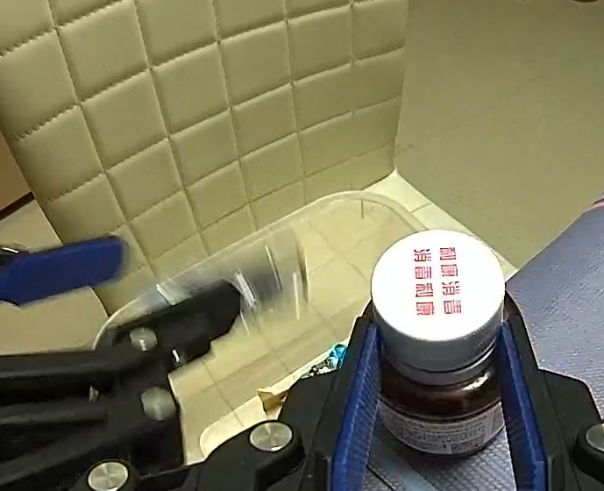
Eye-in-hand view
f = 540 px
<question>What is the depth value of the surface at [442, 112]?</question>
<answer>~1452 millimetres</answer>
<question>I want the one farther from the camera, the surface at [47, 340] or the surface at [456, 331].</question>
<answer>the surface at [47, 340]</answer>
<question>how far between the surface at [415, 24] and the surface at [541, 60]</question>
<answer>~470 millimetres</answer>
<question>Guess how far the surface at [585, 220] is from the lens.</question>
<answer>~222 millimetres</answer>
<question>How far is the surface at [415, 24] from where the picture was taken?</question>
<answer>~1775 millimetres</answer>
<question>Depth reading at the surface at [541, 60]?</question>
<answer>~1595 millimetres</answer>
<question>depth of the surface at [96, 393]</question>
<answer>~117 millimetres</answer>
